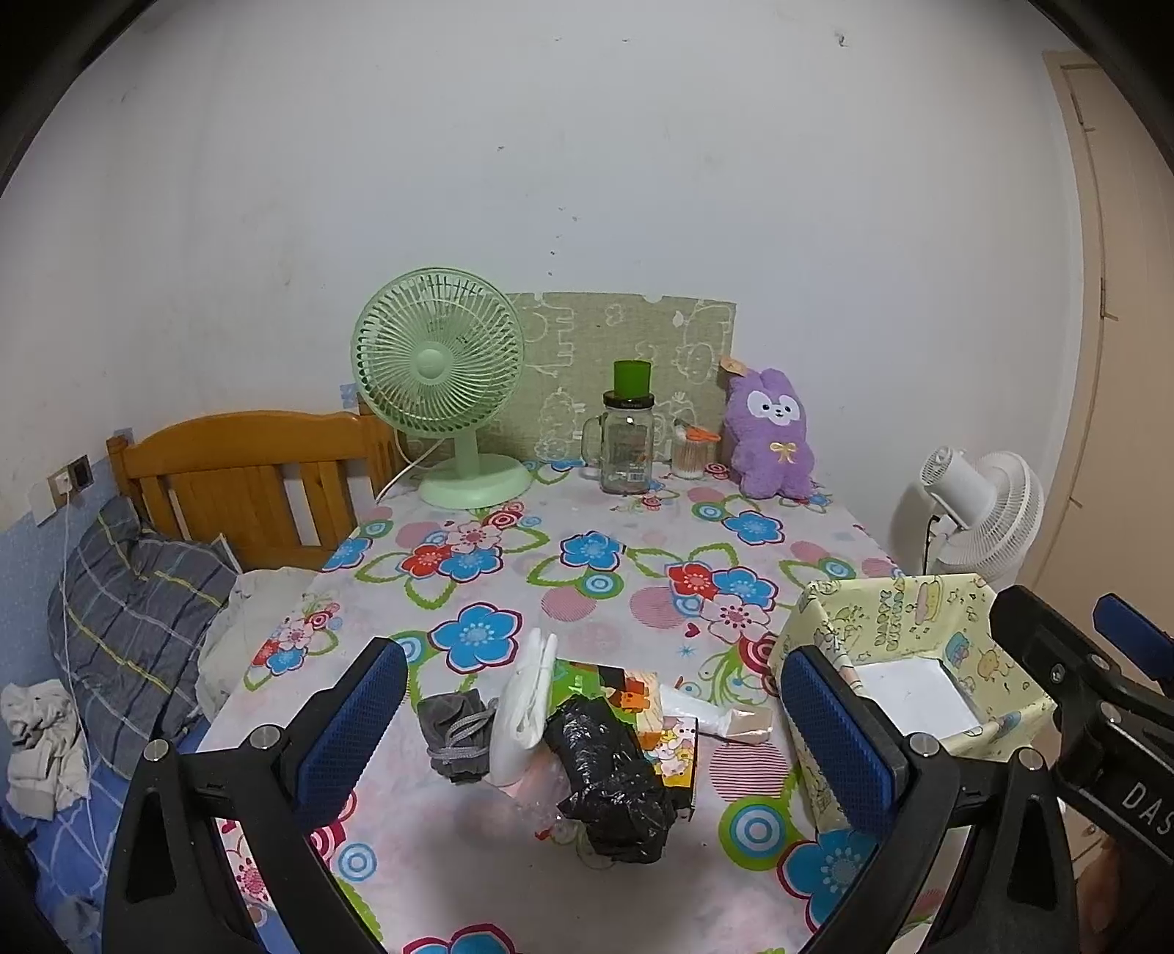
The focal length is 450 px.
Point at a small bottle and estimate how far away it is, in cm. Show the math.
Position in the image: (621, 459)
Endpoints: (615, 493), (621, 360)
Span in the image = √((621 − 615)² + (493 − 360)²) = 133 px
True span ≈ 18.7 cm
Distance from the camera = focal length × true span / span in the image = 450 × 18.7 / 133 = 63.3 cm
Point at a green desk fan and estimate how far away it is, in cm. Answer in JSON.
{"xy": [438, 336], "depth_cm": 45.8}
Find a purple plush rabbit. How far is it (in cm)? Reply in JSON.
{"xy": [764, 412], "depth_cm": 64.0}
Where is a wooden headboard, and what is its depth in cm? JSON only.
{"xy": [221, 465], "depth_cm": 71.1}
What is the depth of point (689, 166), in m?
0.546
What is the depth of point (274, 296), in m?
0.603
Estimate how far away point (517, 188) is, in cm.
56.3
